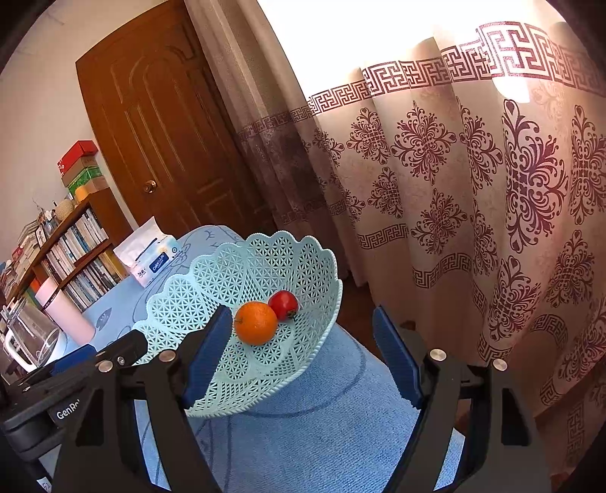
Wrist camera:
**what's the real distance the surface at [463, 317] to the surface at [434, 299]
I need it in millimeters. Roughly is fine. Write numbers in words.**
one hundred twelve millimetres

**Length of the straight line joining the surface at [144, 187] and the surface at [358, 402] in millimeters? Roughly is fine. Write numbers in words.**
one thousand four hundred ten millimetres

**In this image, which is closer: the surface at [414, 127] or the surface at [434, 299]?**
the surface at [414, 127]

